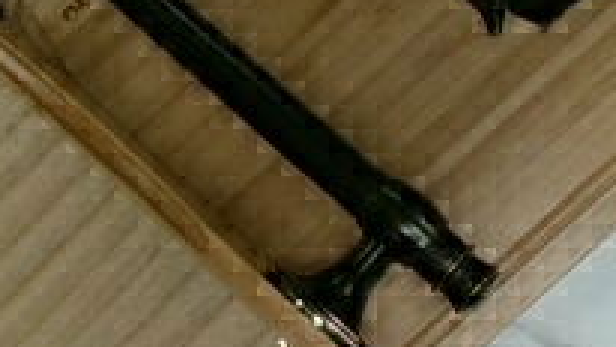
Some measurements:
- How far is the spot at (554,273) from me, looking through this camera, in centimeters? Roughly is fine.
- The camera is 41cm from the spot at (554,273).
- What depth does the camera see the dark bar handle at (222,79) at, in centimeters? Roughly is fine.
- Close to 38cm.
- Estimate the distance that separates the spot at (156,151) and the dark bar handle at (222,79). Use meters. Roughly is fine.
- roughly 0.08m
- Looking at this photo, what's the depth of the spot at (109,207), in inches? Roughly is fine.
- Roughly 17in.
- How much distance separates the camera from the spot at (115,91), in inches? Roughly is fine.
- Estimated at 18in.
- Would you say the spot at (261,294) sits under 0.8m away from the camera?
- yes
